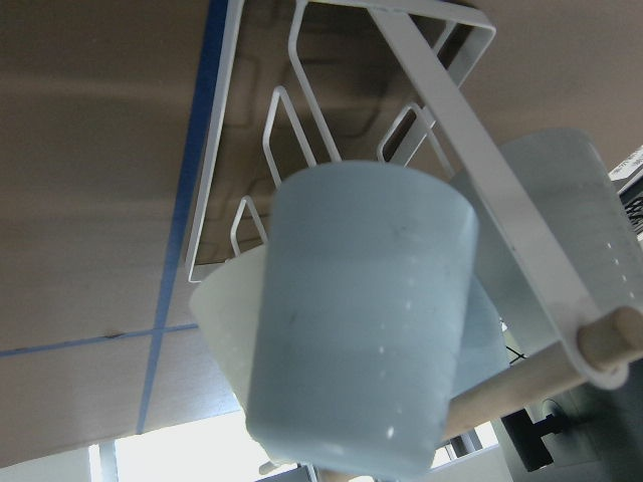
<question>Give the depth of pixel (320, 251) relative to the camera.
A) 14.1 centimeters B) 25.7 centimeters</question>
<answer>A</answer>
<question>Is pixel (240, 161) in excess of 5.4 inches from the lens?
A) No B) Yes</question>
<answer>B</answer>
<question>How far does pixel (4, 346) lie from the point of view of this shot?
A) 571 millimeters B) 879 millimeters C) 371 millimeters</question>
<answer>C</answer>
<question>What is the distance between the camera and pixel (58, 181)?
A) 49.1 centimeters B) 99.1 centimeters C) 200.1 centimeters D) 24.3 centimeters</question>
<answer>D</answer>
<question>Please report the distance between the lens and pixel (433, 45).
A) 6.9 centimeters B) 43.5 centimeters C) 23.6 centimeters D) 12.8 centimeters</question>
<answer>C</answer>
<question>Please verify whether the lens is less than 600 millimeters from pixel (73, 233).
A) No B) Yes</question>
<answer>B</answer>
